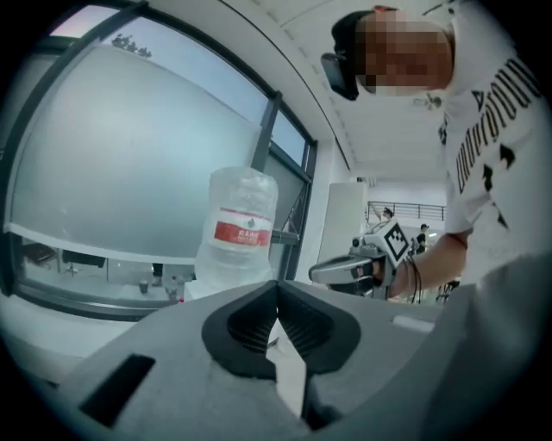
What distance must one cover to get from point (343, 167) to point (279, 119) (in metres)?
1.473

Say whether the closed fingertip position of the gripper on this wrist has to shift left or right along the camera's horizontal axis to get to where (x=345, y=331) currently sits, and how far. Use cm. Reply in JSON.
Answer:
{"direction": "right", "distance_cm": 2.2}

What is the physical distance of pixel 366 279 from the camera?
7.42 inches

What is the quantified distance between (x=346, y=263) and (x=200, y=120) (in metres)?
1.112

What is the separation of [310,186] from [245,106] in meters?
1.227

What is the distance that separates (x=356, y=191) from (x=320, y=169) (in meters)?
0.605

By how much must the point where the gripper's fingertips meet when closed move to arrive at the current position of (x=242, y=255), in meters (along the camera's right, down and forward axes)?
(-0.115, 0.066, 0.295)

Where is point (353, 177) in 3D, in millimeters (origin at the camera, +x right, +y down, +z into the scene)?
(1745, -943, 2628)

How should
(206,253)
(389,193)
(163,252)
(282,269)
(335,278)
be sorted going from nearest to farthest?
(335,278)
(206,253)
(163,252)
(282,269)
(389,193)

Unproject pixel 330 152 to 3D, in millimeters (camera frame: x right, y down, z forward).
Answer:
(774, -944, 1650)

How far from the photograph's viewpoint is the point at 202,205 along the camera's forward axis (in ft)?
2.682

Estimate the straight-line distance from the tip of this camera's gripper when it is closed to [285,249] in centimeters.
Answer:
169.8

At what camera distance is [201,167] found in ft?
2.551

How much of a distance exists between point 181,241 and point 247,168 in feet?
2.244

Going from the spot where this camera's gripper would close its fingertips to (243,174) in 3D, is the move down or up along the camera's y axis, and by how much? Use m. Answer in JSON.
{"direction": "up", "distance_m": 0.200}

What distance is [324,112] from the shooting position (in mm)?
1333

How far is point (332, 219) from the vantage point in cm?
146.8

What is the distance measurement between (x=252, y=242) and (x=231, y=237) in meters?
0.069

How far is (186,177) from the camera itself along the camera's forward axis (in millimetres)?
718

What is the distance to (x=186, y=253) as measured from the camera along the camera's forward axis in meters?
0.763

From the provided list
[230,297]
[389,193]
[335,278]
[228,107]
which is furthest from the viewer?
[389,193]

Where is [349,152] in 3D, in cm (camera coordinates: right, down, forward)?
(142.8, -127.7, 217.7)

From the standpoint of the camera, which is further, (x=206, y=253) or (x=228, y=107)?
(x=228, y=107)

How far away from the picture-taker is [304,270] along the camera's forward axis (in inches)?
60.35

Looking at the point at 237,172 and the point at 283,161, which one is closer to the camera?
the point at 237,172

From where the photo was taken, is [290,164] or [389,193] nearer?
[290,164]

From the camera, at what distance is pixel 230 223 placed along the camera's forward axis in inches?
15.41
